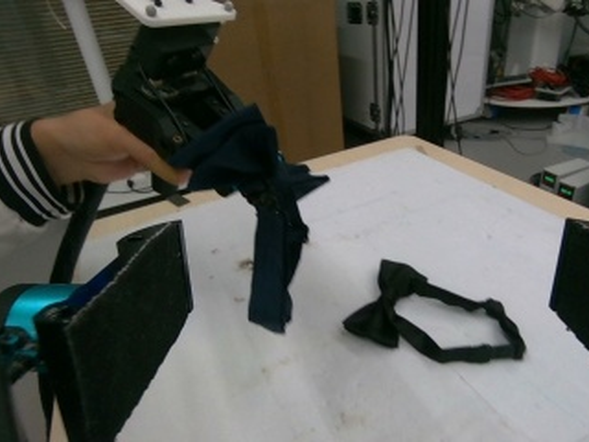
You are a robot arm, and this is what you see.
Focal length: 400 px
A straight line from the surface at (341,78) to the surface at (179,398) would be 2412 mm long.
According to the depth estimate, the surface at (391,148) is 733 mm from the camera.
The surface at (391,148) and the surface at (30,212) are 575 mm apart.
